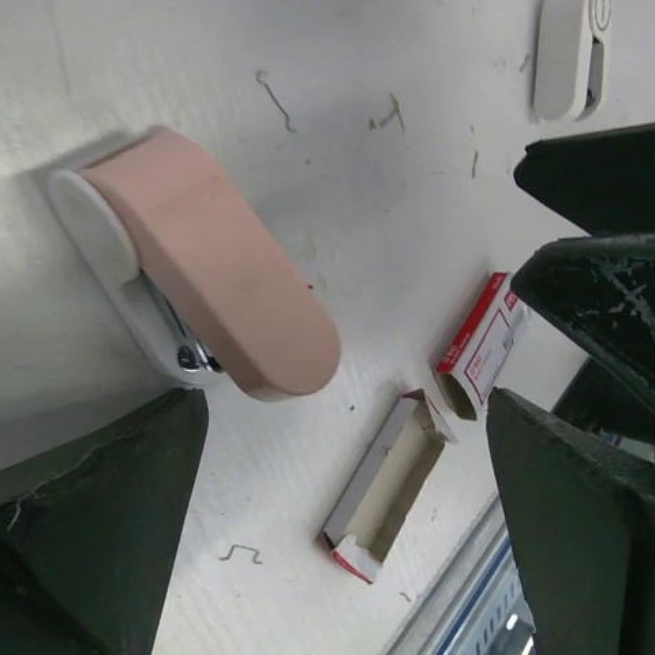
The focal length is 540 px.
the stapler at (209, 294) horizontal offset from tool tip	Left: 2.6 centimeters.
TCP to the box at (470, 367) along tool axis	6.6 centimeters.
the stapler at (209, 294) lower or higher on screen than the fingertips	Higher.
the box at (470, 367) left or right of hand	Right.
